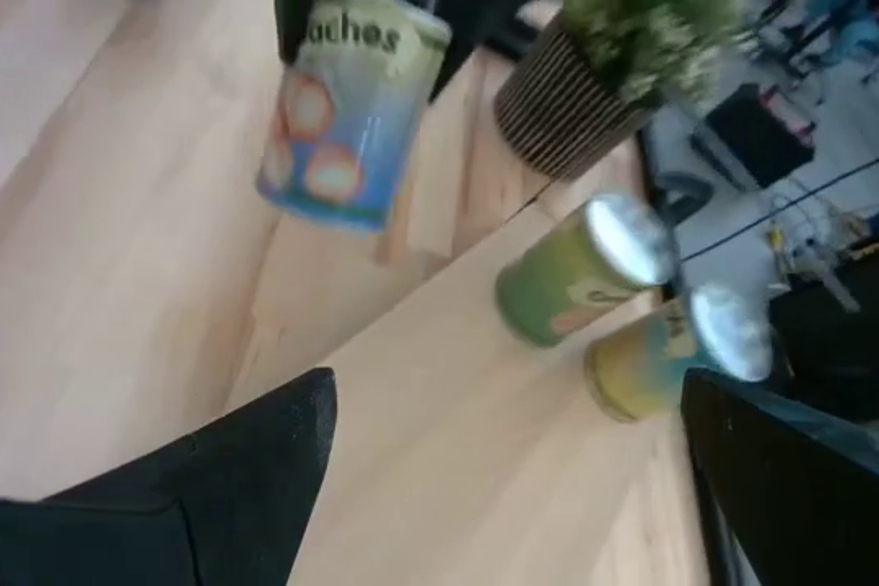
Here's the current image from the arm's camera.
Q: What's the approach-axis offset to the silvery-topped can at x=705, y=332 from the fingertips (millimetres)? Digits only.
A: 188
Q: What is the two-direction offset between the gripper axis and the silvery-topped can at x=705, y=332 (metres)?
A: right 0.130 / down 0.074
